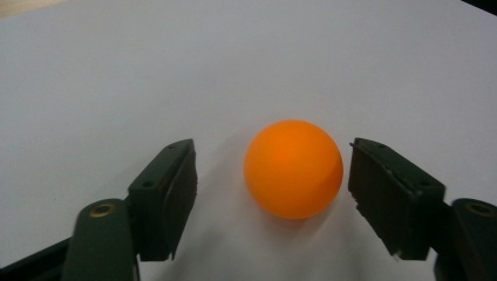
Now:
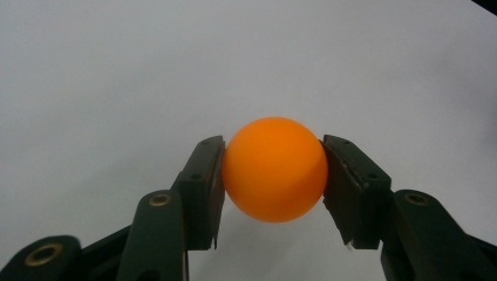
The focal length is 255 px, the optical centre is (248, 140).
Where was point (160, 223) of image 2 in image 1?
on the gripper
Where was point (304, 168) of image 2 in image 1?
moved
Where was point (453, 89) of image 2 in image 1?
out of view
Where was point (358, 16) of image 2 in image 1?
[361, 120]
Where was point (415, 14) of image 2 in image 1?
[470, 92]
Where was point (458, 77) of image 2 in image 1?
out of view
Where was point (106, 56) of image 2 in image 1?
out of view
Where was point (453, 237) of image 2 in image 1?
on the gripper
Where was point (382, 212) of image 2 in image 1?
on the gripper
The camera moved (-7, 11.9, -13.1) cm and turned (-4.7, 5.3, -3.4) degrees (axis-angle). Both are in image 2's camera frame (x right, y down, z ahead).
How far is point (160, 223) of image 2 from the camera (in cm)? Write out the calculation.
Same point in image 1: it moves with the camera, so can't triangulate
Depth by eye ≈ 5.9 cm
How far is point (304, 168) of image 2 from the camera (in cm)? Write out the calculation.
Same point in image 1: it moved, so can't triangulate
Depth by eye ≈ 7.3 cm
